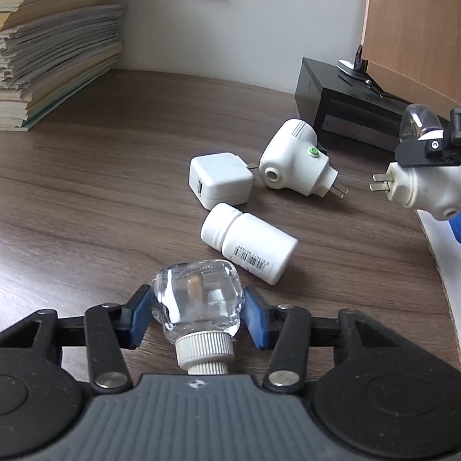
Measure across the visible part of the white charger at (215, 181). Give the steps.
Actual span ~ 5.1 cm
Opposite edges: (189, 186), (252, 174)
Span in pixels = sqrt((252 - 189)**2 + (186 - 174)**2) = 64 px
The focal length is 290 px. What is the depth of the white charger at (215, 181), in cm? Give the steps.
Depth = focal length * actual span / span in pixels = 290 * 5.1 / 64 = 23.1 cm
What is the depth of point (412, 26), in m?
0.25
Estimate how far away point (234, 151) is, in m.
0.30
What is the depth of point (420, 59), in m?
0.27
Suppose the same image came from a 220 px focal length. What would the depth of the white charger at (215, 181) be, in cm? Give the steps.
Depth = focal length * actual span / span in pixels = 220 * 5.1 / 64 = 17.5 cm
